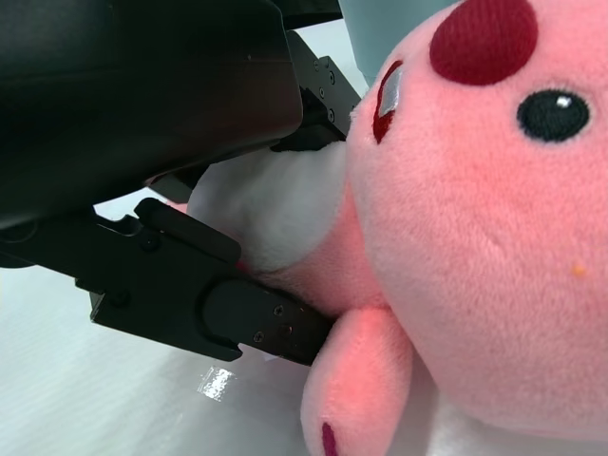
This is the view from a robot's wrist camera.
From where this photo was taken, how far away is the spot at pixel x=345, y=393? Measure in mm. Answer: 85
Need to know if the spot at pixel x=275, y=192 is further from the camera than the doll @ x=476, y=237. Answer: Yes
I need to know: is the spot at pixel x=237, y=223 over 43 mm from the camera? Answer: Yes
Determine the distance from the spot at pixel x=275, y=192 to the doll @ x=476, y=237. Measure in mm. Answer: 57
